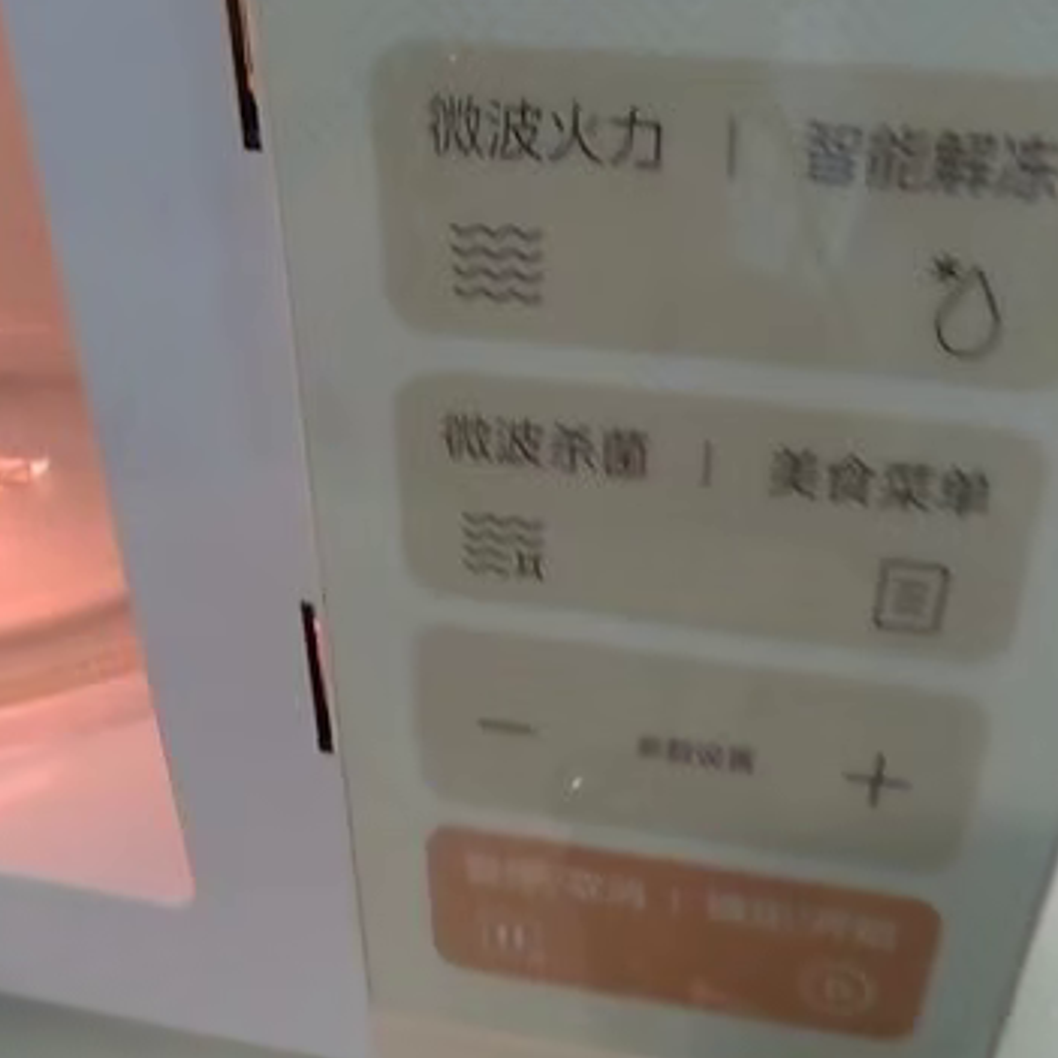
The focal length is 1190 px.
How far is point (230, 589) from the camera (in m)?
0.12
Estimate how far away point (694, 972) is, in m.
0.14
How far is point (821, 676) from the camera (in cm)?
11.6
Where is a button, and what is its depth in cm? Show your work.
Position in the image: (821, 767)
Opposite edges: (420, 715), (976, 788)
Size in the image = sqrt((976 - 420)**2 + (788 - 715)**2) = 561 px
Real size ~ 5.9 cm
Distance = focal length * real size / size in the image = 1190 * 5.9 / 561 = 12.5 cm
